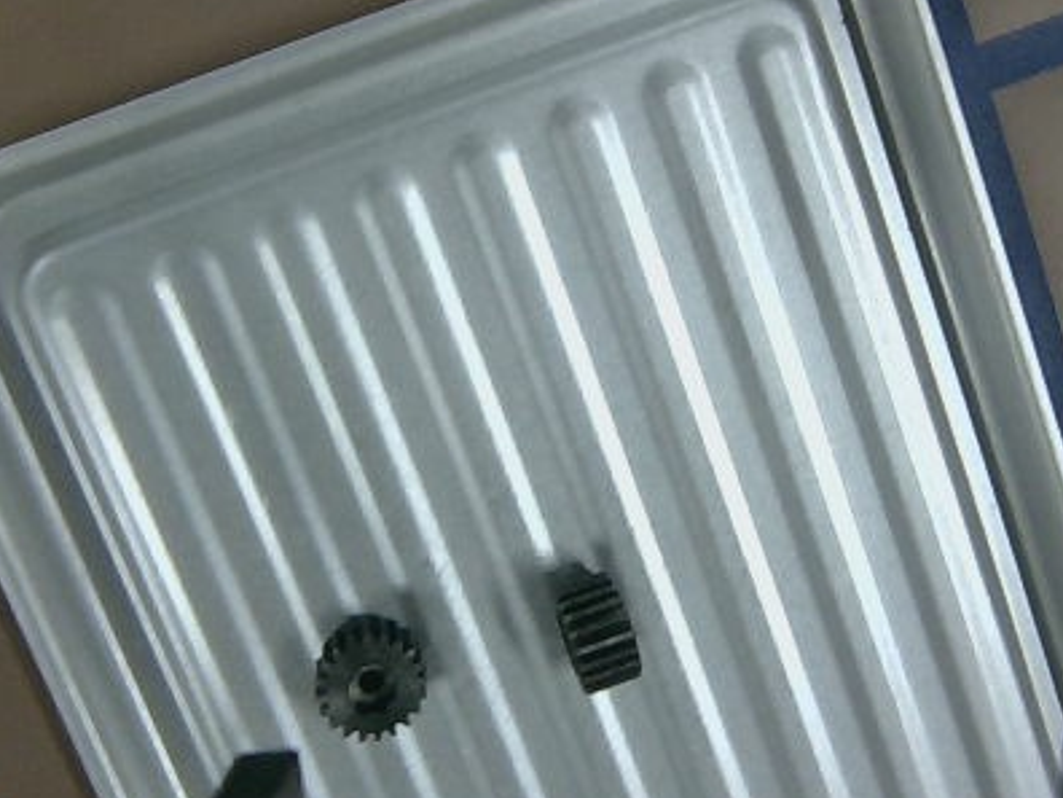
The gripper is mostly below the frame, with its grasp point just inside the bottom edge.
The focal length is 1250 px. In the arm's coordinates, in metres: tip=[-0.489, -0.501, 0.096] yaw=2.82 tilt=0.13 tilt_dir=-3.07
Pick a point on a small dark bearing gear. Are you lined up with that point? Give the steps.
Small dark bearing gear: pixel (371, 670)
Spot straight below the gripper: (592, 593)
Gap right in the picture ≈ -0.043 m
Gap up in the picture ≈ -0.014 m
Picture right, in the arm's axes = (cos(yaw), sin(yaw)) = (cos(2.82), sin(2.82)) = (-0.949, 0.316)
Picture up, in the arm's axes = (-sin(yaw), cos(yaw)) = (-0.316, -0.949)
Move = gap right * picture right + gap up * picture up = -0.043 * (-0.949, 0.316) + (-0.014) * (-0.316, -0.949) = (0.045, 0.000) m
Target = tip + move = (-0.489, -0.501) + (0.045, 0.000) = (-0.444, -0.501) m
Length of the move = sqrt(0.045^2 + 0.000^2) = 0.045 m
Lined up (within 0.02 m)? 0.045 >= 0.02, so no
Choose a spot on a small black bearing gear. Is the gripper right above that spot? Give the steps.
Small black bearing gear: pixel (597, 630)
Spot straight below the gripper: (592, 593)
Gap right in the picture ≈ 0.000 m
Gap up in the picture ≈ -0.006 m
Picture right, in the arm's axes = (cos(yaw), sin(yaw)) = (cos(2.82), sin(2.82)) = (-0.949, 0.316)
Picture up, in the arm's axes = (-sin(yaw), cos(yaw)) = (-0.316, -0.949)
Move = gap right * picture right + gap up * picture up = 0.000 * (-0.949, 0.316) + (-0.006) * (-0.316, -0.949) = (0.002, 0.006) m
Target = tip + move = (-0.489, -0.501) + (0.002, 0.006) = (-0.487, -0.495) m
Length of the move = sqrt(0.002^2 + 0.006^2) = 0.006 m
Lined up (within 0.02 m)? 0.006 < 0.02, so yes
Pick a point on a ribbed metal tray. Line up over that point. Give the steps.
Ribbed metal tray: pixel (591, 253)
Spot straight below the gripper: (592, 593)
Gap right in the picture ≈ 0.003 m
Gap up in the picture ≈ 0.065 m
Picture right, in the arm's axes = (cos(yaw), sin(yaw)) = (cos(2.82), sin(2.82)) = (-0.949, 0.316)
Picture up, in the arm's axes = (-sin(yaw), cos(yaw)) = (-0.316, -0.949)
Move = gap right * picture right + gap up * picture up = 0.003 * (-0.949, 0.316) + 0.065 * (-0.316, -0.949) = (-0.023, -0.061) m
Target = tip + move = (-0.489, -0.501) + (-0.023, -0.061) = (-0.512, -0.562) m
Length of the move = sqrt((-0.023)^2 + (-0.061)^2) = 0.065 m
Lined up already (within 0.02 m)? 0.065 >= 0.02, so no
